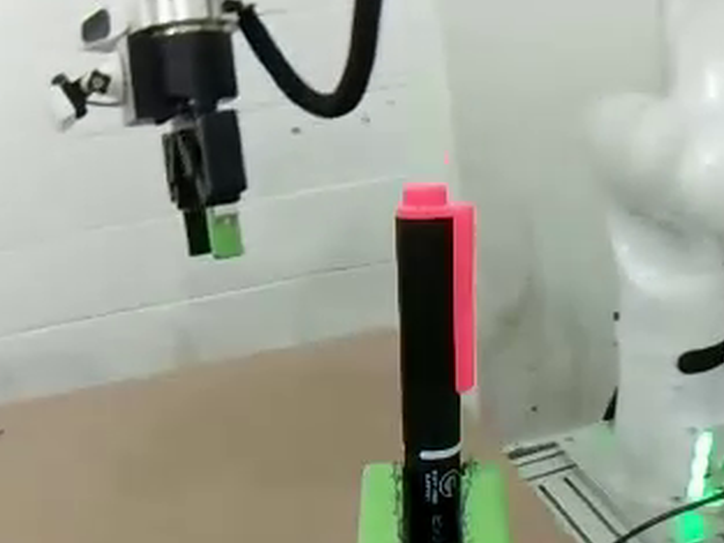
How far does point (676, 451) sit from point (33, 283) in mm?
1352

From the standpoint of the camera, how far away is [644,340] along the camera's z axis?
750 millimetres

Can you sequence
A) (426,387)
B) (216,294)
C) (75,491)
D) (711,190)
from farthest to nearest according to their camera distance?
1. (216,294)
2. (75,491)
3. (711,190)
4. (426,387)

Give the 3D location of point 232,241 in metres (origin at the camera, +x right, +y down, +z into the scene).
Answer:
(-0.092, -0.021, 0.588)

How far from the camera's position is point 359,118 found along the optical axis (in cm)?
169.4

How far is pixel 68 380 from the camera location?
1745 millimetres

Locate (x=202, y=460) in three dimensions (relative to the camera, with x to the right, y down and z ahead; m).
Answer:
(-0.142, 0.166, 0.719)

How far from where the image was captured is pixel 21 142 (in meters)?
1.58

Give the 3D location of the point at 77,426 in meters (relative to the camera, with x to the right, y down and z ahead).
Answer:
(-0.286, 0.154, 0.798)

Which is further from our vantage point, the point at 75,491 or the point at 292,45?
the point at 292,45

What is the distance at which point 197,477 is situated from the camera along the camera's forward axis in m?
0.69

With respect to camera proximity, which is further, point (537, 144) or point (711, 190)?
point (537, 144)

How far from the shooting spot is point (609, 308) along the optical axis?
1980 mm

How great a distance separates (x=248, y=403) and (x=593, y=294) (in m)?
1.33

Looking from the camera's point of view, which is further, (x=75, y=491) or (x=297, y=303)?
(x=297, y=303)

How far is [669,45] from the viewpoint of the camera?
2.204ft

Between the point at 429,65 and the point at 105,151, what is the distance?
2.231ft

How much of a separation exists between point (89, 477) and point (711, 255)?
59.7 centimetres

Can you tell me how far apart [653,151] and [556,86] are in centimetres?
115.0

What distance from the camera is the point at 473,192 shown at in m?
1.79

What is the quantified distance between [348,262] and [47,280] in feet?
2.10

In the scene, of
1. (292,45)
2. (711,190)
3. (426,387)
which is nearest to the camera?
(426,387)

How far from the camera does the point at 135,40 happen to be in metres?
0.57
